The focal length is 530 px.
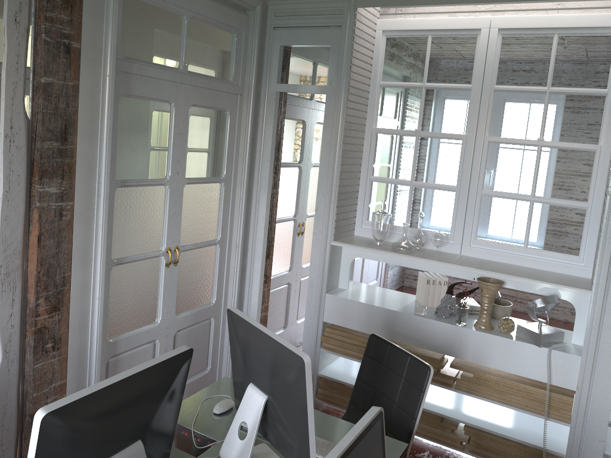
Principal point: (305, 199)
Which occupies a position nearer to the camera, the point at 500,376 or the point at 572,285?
the point at 572,285

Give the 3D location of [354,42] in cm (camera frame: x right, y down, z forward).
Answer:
(30, -97, 326)

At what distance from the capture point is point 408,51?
344 centimetres

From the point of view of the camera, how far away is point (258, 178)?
361cm

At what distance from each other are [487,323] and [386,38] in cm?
191

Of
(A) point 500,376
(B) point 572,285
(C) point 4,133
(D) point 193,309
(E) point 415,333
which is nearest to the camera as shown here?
(C) point 4,133

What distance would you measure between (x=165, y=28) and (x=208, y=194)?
3.38ft

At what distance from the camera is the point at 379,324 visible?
3266 mm

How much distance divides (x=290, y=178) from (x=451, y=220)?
139 cm

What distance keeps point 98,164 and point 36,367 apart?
37.5 inches

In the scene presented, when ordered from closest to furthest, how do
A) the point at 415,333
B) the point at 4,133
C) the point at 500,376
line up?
the point at 4,133
the point at 500,376
the point at 415,333

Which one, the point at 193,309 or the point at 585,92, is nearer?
the point at 585,92

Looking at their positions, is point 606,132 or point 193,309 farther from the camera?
point 193,309

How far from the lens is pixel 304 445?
1.60 m

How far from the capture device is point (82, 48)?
2339 mm

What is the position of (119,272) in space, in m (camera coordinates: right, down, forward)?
(-0.98, 0.39, 2.79)

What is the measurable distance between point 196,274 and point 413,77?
189 cm

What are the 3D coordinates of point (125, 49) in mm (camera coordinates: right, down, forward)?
(-894, -745, 2618)

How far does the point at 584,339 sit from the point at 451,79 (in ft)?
5.50

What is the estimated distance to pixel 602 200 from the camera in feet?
9.62

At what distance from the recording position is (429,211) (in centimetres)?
343

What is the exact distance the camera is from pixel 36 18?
7.19ft

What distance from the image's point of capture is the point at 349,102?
130 inches
